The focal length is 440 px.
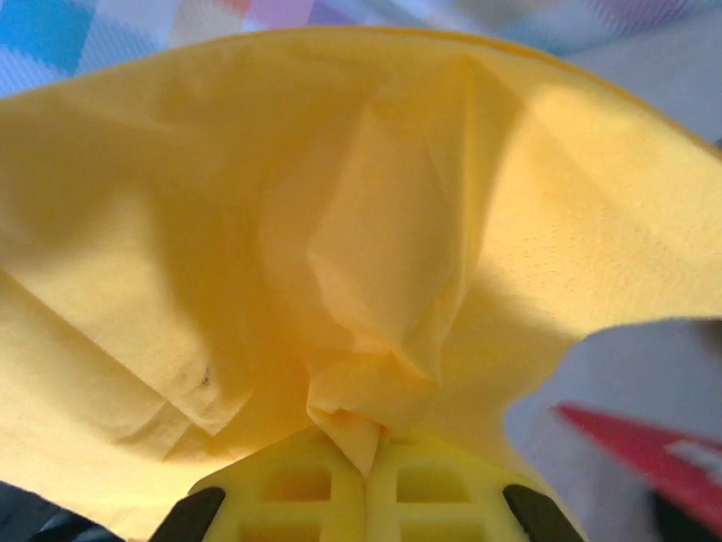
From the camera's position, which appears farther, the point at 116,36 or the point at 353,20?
the point at 353,20

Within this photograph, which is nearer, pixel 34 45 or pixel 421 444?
pixel 421 444

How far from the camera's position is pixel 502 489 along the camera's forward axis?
62 mm

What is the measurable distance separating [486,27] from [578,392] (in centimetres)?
55.6

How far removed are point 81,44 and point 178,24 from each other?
126mm

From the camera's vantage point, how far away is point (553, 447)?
0.51 metres

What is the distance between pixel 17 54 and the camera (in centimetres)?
53.8

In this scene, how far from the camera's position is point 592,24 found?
60.2 cm

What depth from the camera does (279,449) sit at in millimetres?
74

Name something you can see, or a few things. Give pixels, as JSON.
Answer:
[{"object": "yellow napkin", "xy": [339, 226]}]

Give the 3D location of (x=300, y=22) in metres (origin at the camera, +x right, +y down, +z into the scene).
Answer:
(-0.085, -0.384, 0.675)

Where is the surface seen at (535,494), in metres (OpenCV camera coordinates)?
(0.025, 0.030, 0.060)

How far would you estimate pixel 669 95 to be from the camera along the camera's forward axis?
50.2 centimetres

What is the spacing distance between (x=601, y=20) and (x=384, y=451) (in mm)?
715

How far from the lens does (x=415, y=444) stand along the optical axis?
2.95 inches

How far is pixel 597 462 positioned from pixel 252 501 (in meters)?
0.51

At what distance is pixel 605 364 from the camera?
0.48 metres

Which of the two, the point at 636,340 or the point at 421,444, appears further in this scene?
the point at 636,340
